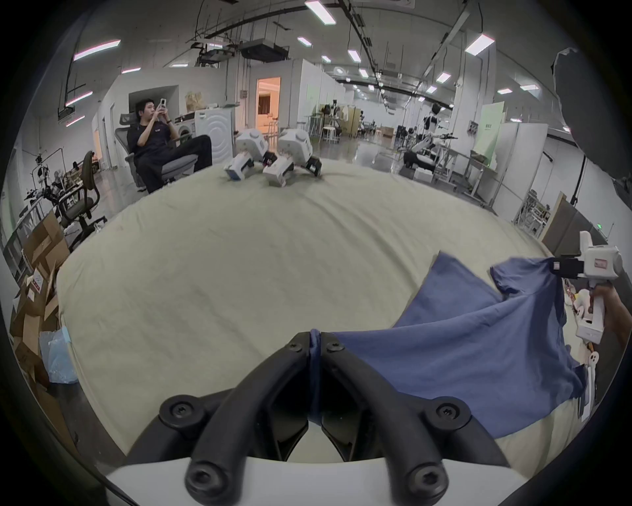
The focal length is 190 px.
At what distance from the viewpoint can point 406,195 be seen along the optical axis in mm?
625

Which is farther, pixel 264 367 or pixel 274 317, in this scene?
pixel 274 317

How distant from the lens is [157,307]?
20.3 centimetres

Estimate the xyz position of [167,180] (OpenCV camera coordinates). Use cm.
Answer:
(-114.8, -56.4, 106.6)

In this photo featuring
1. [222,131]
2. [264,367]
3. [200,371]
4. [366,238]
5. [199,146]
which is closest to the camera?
[264,367]

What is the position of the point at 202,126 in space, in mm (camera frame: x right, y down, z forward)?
(-1285, -1439, 1526)

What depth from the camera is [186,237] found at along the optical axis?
0.329m

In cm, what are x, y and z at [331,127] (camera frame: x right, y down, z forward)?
(42.9, -348.6, 441.5)

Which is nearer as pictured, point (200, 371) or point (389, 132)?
point (200, 371)

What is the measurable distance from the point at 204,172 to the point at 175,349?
0.766 metres

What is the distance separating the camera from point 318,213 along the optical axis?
435 mm

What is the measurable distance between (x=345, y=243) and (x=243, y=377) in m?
0.280

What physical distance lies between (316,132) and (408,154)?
10.445ft

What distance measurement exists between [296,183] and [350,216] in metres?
0.245

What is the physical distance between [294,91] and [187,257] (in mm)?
6893

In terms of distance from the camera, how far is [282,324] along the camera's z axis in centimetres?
21.9

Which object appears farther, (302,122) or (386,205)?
(302,122)

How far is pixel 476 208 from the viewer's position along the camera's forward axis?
0.699 metres

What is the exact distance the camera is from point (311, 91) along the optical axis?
15.728ft

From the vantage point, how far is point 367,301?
257 millimetres

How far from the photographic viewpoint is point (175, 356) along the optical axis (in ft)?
0.528

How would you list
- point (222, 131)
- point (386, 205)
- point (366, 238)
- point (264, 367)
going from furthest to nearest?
1. point (222, 131)
2. point (386, 205)
3. point (366, 238)
4. point (264, 367)

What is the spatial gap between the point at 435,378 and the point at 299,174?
71.2cm
